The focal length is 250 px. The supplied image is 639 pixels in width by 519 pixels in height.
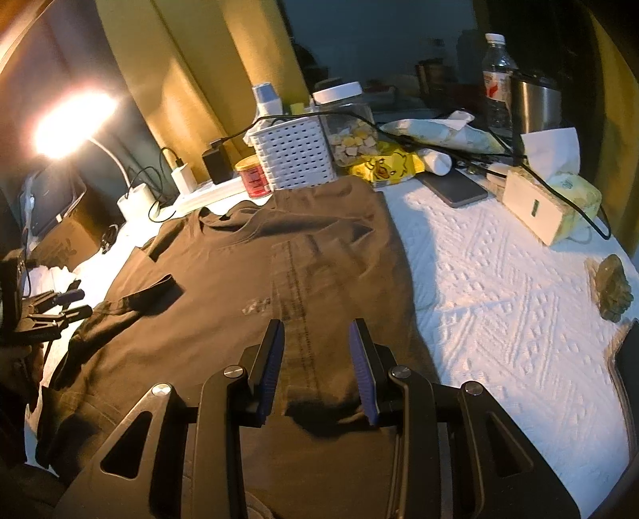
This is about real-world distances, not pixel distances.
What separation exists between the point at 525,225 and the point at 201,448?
1.037 ft

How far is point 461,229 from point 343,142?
0.19 m

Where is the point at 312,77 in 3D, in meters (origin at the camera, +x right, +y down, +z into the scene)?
(-0.013, -0.435, 0.470)

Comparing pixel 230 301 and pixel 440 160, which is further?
pixel 440 160

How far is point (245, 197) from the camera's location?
414mm

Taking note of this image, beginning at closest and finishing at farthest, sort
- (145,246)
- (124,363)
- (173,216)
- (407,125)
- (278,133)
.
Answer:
(124,363), (407,125), (278,133), (145,246), (173,216)

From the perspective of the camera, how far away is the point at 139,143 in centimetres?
38.3

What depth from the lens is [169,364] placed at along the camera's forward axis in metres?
0.19

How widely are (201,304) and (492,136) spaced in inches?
17.46

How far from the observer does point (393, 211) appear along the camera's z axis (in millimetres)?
276

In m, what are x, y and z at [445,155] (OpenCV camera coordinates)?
(0.167, -0.136, 0.271)

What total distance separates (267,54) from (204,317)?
362 millimetres

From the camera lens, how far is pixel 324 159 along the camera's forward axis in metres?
0.32

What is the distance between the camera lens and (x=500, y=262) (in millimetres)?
182

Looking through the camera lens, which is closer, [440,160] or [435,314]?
[435,314]

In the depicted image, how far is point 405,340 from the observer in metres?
0.15

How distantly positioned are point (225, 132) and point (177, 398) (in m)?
0.46

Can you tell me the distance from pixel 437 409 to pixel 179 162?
537 millimetres

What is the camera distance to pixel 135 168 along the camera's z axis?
1.384 ft

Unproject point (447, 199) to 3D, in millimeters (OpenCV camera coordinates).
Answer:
(155, -73, 260)

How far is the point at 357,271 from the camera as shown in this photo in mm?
216

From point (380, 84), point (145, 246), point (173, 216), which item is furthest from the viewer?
point (380, 84)

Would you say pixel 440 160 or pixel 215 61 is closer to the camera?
pixel 440 160
